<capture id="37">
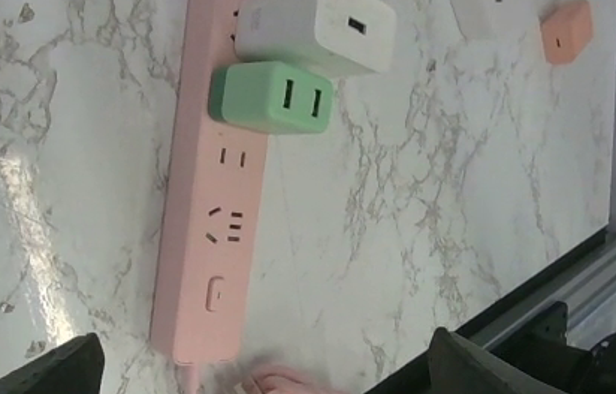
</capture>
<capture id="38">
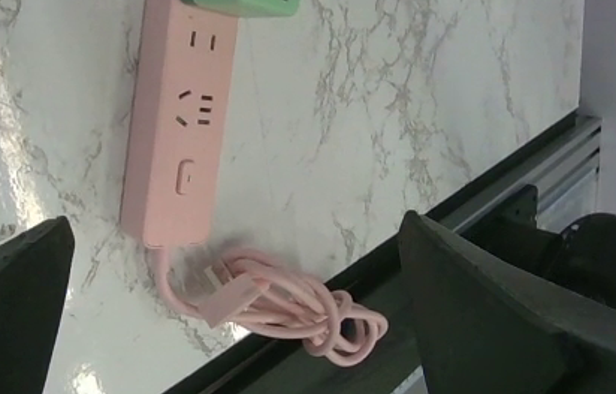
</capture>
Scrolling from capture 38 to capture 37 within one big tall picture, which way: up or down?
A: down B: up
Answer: B
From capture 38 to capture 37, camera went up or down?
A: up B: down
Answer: A
